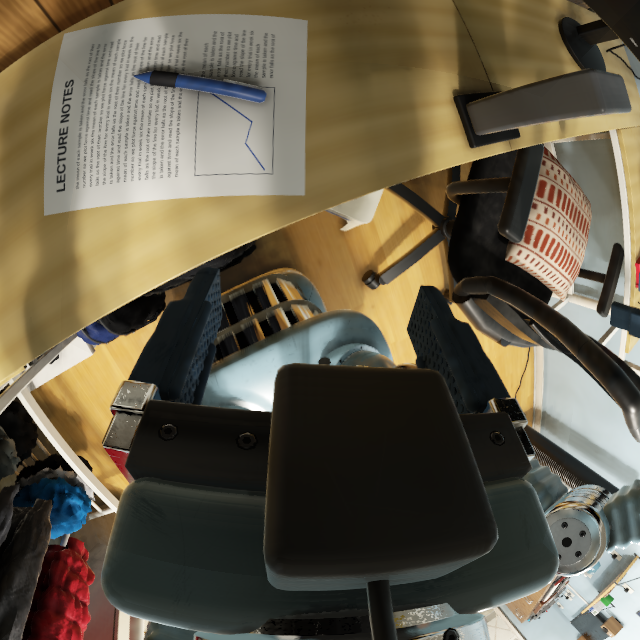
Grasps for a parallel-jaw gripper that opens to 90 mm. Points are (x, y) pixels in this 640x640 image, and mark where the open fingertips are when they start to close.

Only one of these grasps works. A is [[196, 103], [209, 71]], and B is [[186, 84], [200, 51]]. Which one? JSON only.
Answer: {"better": "A", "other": "finger_hits_object"}

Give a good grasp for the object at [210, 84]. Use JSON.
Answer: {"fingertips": [[193, 101], [203, 71]]}

